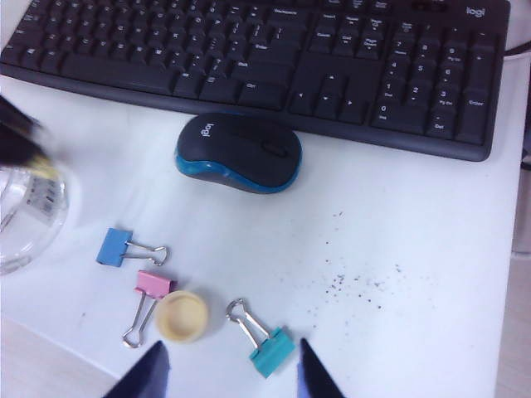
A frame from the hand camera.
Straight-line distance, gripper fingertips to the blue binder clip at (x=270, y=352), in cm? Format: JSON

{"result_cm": 14.1}

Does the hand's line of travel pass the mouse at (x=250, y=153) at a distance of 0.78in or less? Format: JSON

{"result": false}

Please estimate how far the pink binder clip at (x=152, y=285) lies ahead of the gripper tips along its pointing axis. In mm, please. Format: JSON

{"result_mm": 124}

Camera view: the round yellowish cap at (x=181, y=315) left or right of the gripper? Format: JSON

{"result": "left"}

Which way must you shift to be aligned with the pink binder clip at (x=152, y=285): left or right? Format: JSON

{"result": "left"}

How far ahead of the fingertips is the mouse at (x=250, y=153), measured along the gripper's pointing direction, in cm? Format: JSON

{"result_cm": 18.1}

